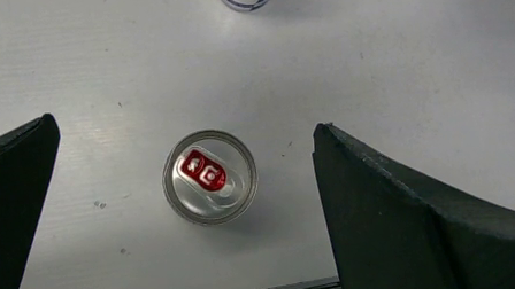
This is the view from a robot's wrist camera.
Advance the TCP 0.8 inches along its approach direction: would it remain short of the silver can at x=209, y=173? Reply YES or NO.
YES

